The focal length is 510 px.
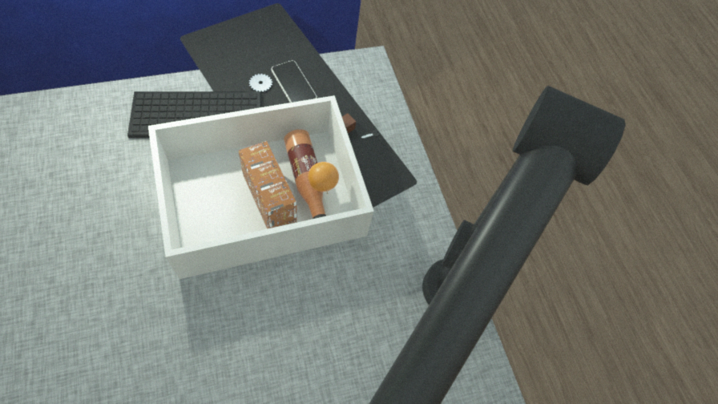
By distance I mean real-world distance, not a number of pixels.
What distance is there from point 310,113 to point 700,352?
1.691 meters

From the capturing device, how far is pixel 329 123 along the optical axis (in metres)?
1.196

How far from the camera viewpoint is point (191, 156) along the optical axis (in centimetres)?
116.1

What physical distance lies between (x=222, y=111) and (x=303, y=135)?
0.222 metres

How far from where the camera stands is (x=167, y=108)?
1.200 meters

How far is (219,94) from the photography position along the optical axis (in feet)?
4.050

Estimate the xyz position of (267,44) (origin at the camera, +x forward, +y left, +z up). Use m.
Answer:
(1.351, 0.245, 0.420)

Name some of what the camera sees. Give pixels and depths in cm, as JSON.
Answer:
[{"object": "box", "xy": [268, 185], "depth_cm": 103.0}, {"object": "cube", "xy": [348, 123], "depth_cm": 121.7}, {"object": "gear", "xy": [259, 80], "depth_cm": 128.0}, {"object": "bottle", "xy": [302, 167], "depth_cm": 110.9}]

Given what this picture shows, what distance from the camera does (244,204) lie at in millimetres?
1118

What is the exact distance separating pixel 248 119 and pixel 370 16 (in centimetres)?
159.1

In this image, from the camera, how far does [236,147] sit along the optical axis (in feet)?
3.875

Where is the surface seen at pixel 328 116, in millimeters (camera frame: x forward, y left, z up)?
(1181, 70, 199)

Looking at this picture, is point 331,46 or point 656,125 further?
point 656,125

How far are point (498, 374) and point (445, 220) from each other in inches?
13.63

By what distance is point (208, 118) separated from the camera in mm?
1075

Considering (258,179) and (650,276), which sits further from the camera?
(650,276)

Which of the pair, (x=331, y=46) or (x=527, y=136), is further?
(x=331, y=46)

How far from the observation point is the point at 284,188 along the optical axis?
1.031 metres
